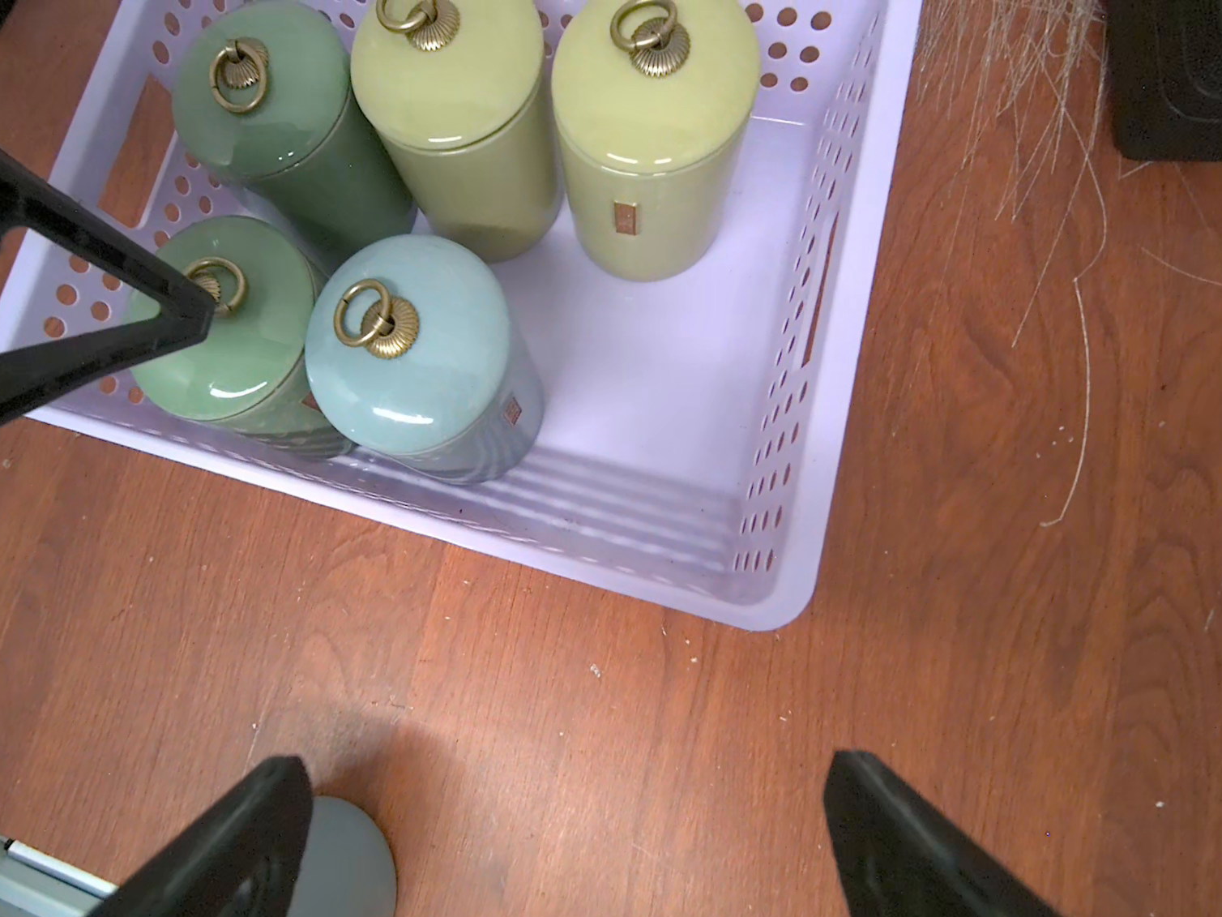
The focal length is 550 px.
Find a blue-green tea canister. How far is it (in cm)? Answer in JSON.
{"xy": [269, 119], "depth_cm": 21.9}
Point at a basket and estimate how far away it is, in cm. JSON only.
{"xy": [669, 494], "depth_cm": 26.6}
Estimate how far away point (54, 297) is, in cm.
24.0
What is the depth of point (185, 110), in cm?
22.5
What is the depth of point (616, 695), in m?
0.26
